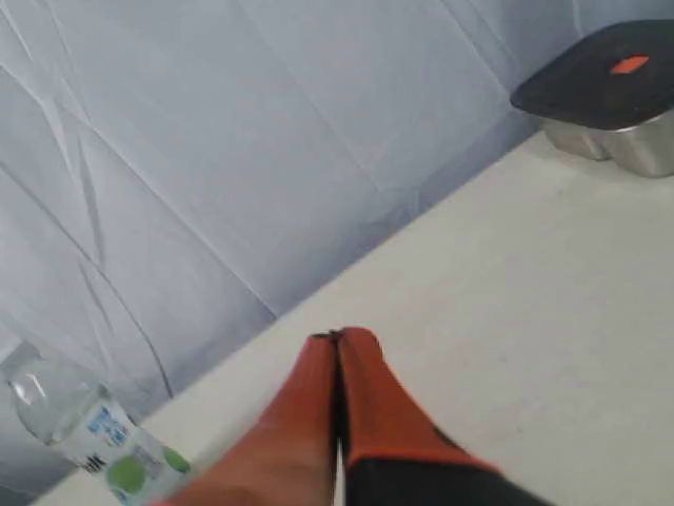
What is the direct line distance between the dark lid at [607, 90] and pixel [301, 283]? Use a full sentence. Pixel [301, 283] lies at a distance from the dark lid at [607, 90] of about 46 cm.
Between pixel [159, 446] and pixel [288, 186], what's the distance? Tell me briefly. Straight-line distance, pixel [159, 446] to pixel [288, 186]: 35 cm.
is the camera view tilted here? yes, it's tilted
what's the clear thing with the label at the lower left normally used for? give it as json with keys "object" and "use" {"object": "plastic bottle", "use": "holding liquid"}
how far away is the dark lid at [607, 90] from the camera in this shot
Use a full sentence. From the viewpoint of this photo, the dark lid at [607, 90] is 51 cm away.
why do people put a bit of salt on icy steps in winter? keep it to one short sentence salt lowers the freezing point of water, so the ice melts and the steps get less slippery.
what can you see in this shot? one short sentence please there's a clear plastic bottle, a metal container with a black lid, a pale tabletop, a grey sheet behind it and the reddish gripper fingers.
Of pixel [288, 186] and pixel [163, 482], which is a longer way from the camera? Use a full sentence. Between pixel [163, 482] and pixel [288, 186], the one that lies farther from the camera is pixel [288, 186].
